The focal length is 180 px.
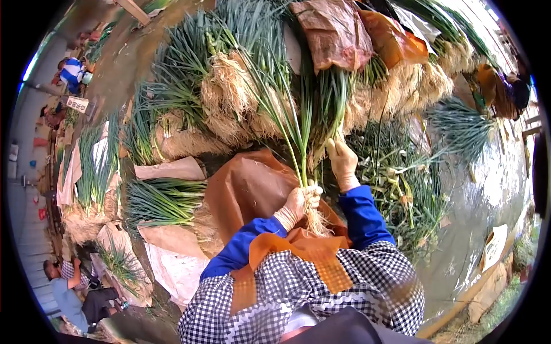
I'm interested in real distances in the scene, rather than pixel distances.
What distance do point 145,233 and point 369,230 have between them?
48.22 inches

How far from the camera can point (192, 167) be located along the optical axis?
84.5cm

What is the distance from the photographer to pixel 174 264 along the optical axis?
0.94 meters

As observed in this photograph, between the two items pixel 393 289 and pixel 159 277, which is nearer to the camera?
pixel 393 289

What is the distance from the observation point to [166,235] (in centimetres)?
82.7

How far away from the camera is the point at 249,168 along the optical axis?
0.52m

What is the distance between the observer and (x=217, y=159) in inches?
36.47

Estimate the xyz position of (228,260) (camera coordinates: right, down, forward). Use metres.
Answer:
(-0.119, 0.207, 0.379)

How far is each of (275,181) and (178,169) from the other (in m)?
0.60

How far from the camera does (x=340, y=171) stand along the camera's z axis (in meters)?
0.46

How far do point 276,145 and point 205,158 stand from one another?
0.40 meters

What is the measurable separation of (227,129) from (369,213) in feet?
1.60

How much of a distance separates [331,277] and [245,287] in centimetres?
14.3

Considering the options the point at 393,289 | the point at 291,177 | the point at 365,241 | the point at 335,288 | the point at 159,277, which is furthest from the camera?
the point at 159,277

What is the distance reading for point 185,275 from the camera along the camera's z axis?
3.027ft

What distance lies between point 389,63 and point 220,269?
2.758 ft

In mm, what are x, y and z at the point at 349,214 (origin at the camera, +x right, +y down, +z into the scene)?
(194, 109, 443)

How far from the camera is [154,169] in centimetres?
79.3

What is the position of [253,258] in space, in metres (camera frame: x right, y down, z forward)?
(-0.045, 0.154, 0.296)

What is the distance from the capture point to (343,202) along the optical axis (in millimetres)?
450

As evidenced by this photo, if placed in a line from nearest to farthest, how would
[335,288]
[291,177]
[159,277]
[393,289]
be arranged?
1. [393,289]
2. [335,288]
3. [291,177]
4. [159,277]

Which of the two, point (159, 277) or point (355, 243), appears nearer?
point (355, 243)

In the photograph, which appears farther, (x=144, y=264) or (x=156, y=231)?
(x=144, y=264)
